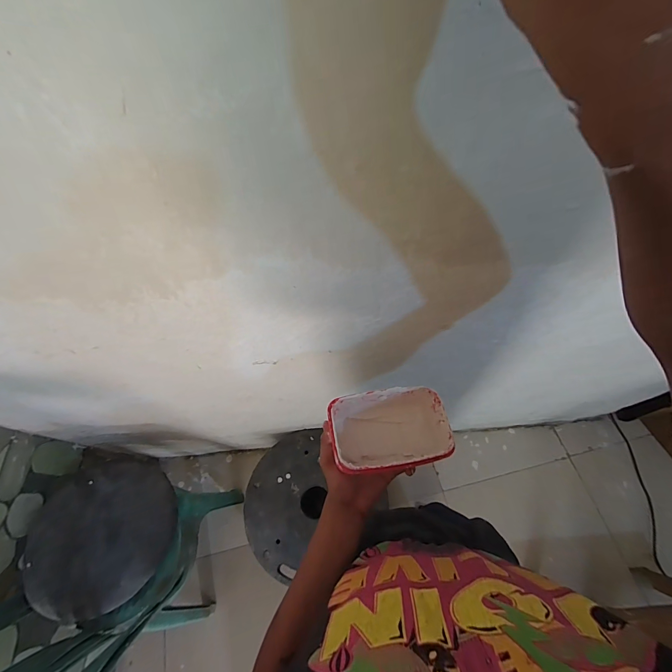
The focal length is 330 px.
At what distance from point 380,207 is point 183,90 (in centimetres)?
19.7

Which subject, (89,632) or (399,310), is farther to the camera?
(89,632)

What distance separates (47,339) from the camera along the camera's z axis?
1.748 feet

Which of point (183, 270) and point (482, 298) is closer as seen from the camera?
point (183, 270)

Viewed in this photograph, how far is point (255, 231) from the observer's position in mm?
370

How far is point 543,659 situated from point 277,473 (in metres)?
1.074

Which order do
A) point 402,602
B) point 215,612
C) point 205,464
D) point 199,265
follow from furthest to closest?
point 205,464 → point 215,612 → point 199,265 → point 402,602

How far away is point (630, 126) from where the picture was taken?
0.383 ft

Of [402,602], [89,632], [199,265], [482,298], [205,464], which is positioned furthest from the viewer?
[205,464]

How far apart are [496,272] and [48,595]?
1275 millimetres

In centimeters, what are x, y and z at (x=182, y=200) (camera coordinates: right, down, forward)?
(-15.1, -13.4, 32.8)

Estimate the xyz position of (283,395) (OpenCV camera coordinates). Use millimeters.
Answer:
(-148, 168, 934)

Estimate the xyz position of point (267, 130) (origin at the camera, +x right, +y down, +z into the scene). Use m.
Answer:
(-0.056, -0.168, 0.273)

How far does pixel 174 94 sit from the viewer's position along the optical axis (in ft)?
0.807

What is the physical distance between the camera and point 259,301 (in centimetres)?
49.7

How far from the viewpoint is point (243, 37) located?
219 mm

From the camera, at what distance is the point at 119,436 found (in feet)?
3.726

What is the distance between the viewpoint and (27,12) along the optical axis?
0.658 feet

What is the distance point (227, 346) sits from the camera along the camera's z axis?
604 mm

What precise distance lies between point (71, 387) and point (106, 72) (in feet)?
2.316

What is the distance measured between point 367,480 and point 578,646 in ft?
0.956

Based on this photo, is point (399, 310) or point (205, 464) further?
point (205, 464)

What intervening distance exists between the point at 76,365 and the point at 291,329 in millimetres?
419
